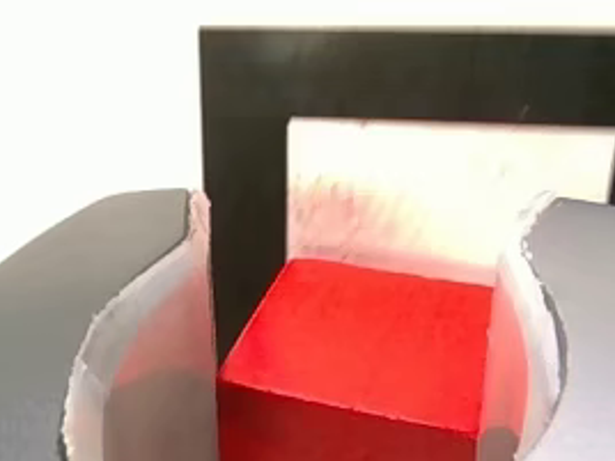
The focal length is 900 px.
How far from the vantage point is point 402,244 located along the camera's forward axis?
7.35 inches

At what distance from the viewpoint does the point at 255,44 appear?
17.6cm

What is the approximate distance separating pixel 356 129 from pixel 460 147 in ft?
0.066

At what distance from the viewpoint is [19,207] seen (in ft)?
0.645

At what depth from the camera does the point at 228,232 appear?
7.54 inches

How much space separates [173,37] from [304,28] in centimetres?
2.6

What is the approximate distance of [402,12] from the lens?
170 millimetres

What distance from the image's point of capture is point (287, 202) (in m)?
0.187

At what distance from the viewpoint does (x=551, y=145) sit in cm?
17.5

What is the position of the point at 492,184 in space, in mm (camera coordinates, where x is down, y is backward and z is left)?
(-9, -179, -35)

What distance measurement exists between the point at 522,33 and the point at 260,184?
0.057 meters

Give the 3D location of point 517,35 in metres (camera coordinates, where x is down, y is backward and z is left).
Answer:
(-0.035, -0.169, -0.037)

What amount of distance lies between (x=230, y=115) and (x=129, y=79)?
0.073 ft

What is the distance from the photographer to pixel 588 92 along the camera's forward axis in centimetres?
17.1

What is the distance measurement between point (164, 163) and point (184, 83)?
0.018m

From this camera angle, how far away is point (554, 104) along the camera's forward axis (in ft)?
0.565

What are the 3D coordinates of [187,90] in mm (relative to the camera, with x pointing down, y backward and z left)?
(-28, -181, 25)

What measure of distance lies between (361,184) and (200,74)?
0.039 meters
